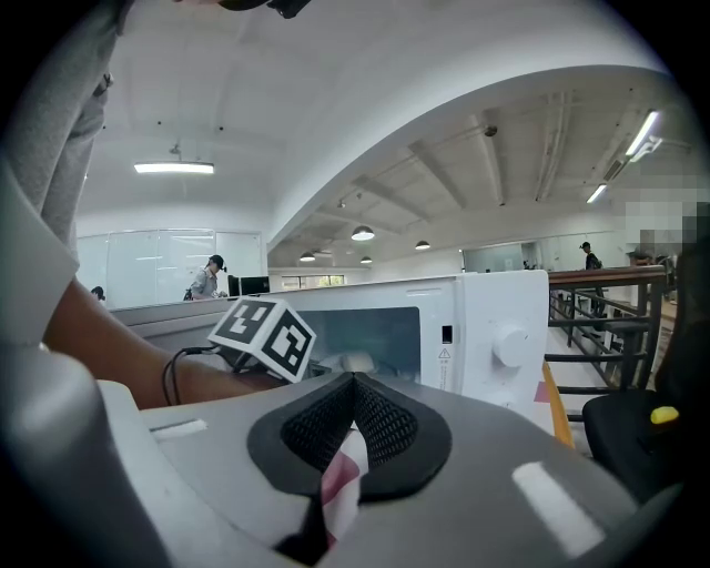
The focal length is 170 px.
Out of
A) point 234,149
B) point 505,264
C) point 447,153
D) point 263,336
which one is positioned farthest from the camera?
point 505,264

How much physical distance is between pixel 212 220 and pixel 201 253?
27.04 inches

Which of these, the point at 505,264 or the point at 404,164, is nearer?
the point at 404,164

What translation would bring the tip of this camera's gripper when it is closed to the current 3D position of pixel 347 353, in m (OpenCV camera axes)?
(-0.007, 0.058, 0.160)

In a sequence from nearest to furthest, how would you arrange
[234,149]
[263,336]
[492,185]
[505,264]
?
[263,336] < [234,149] < [492,185] < [505,264]

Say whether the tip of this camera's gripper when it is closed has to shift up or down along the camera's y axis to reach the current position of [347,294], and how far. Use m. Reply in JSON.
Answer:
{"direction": "up", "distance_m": 0.041}

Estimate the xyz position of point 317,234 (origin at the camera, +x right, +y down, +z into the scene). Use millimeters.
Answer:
(-1126, -1503, 4716)

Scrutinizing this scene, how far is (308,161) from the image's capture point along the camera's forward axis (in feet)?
6.52

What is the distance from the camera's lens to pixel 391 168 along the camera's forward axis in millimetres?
2983

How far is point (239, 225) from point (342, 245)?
2.98 m

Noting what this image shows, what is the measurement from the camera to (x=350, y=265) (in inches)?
207.13

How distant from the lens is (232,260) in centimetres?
289.1

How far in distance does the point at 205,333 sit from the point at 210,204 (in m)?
3.86

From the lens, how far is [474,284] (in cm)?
15.4

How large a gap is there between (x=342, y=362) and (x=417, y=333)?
0.463ft

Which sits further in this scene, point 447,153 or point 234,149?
point 447,153

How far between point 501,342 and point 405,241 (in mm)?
5532

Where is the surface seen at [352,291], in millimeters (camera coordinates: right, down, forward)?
(-6, 7, 229)

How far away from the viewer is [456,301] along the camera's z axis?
17.7cm

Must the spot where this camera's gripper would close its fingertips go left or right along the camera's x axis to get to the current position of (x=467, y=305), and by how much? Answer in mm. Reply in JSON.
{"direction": "right", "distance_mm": 124}

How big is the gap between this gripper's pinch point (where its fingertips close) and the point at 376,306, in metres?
0.12

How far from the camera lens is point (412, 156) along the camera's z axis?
2648 millimetres

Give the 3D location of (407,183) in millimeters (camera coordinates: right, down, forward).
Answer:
(1215, -2433, 3532)

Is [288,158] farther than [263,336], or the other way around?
[288,158]

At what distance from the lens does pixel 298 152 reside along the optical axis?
215.8cm

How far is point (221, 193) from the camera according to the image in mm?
2594

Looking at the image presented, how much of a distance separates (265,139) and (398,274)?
470.1 cm
